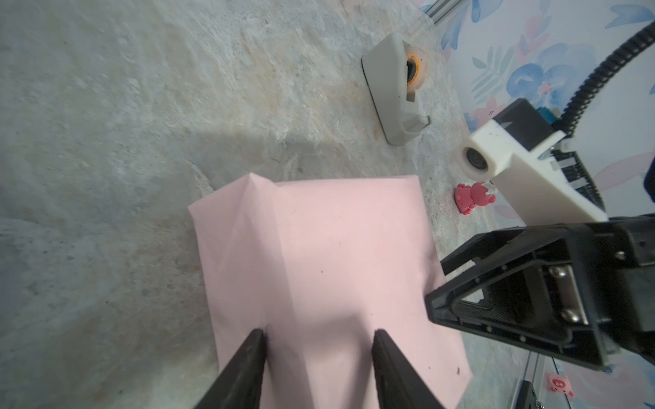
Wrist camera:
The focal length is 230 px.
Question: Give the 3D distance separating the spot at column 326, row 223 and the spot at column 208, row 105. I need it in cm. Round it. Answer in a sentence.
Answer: They're about 13 cm apart.

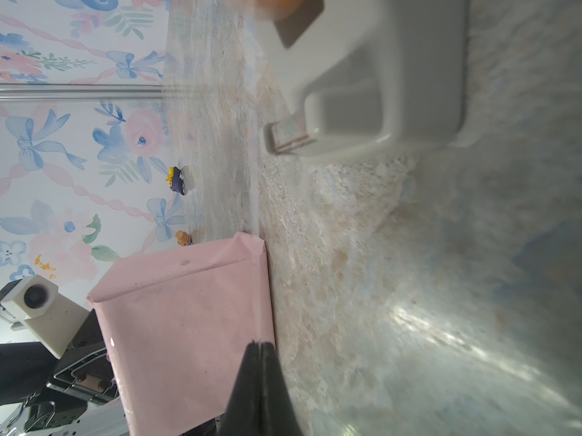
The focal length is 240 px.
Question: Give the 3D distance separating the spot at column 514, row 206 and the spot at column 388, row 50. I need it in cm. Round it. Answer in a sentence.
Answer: They're about 5 cm apart.

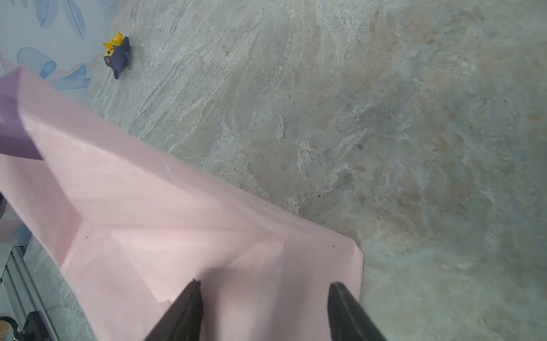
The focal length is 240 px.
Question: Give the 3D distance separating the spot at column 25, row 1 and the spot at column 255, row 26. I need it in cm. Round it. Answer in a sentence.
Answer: They're about 52 cm apart.

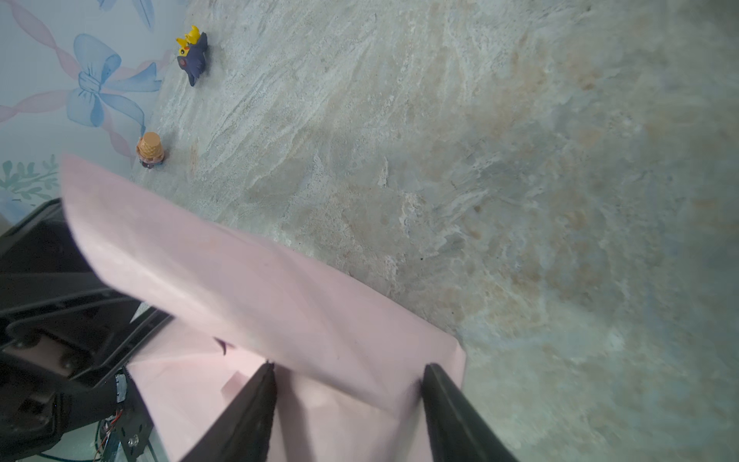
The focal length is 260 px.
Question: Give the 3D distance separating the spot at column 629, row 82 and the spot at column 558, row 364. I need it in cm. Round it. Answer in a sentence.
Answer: They're about 17 cm apart.

